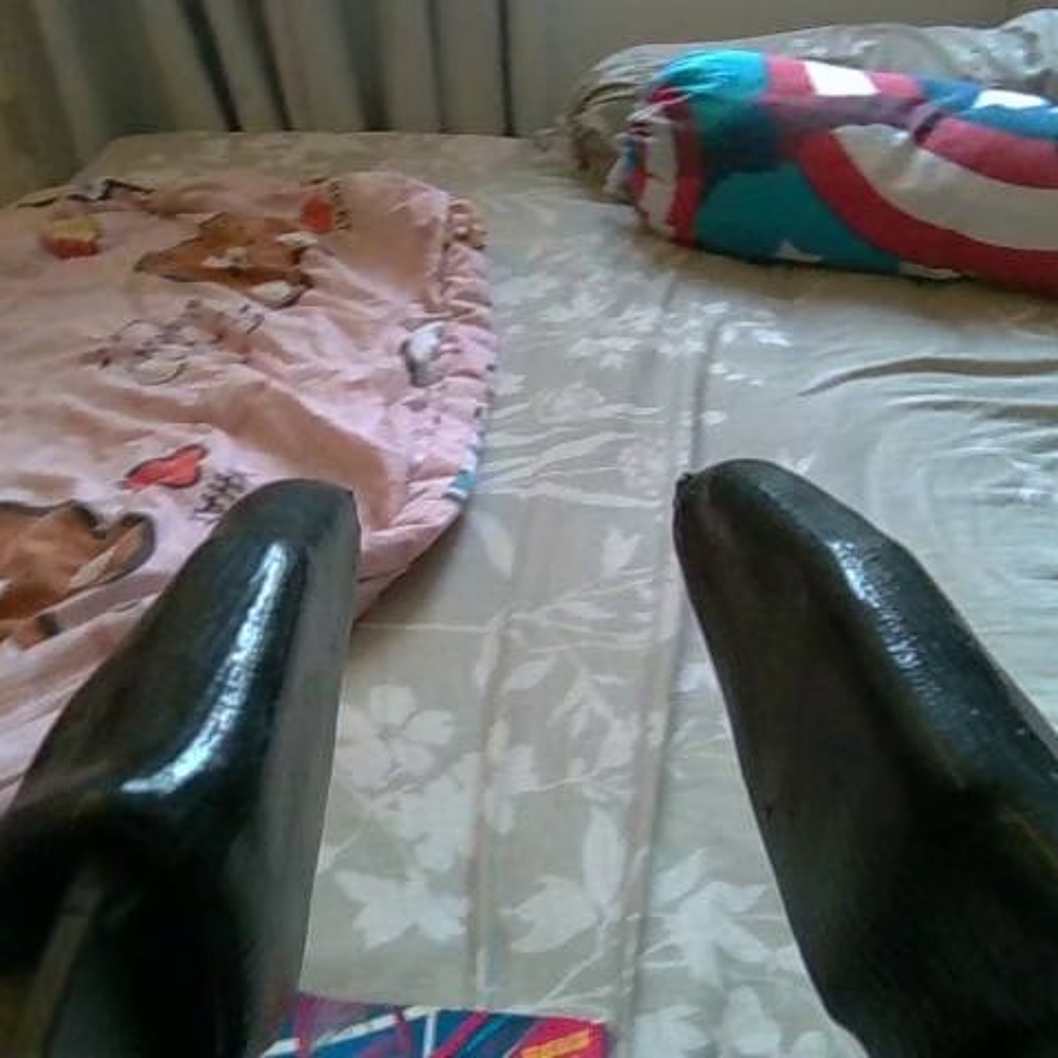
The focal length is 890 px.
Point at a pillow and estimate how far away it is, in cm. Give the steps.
Location: (759, 155)
Edge pixels: (916, 273), (919, 77)
Span in pixels = √((919 - 916)² + (273 - 77)²) = 196 px
Actual span ≈ 20.1 cm
Depth = focal length × actual span / span in pixels = 890 × 20.1 / 196 = 91.3 cm
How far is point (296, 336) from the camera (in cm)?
80.4
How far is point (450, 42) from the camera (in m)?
1.282
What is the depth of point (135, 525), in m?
0.584
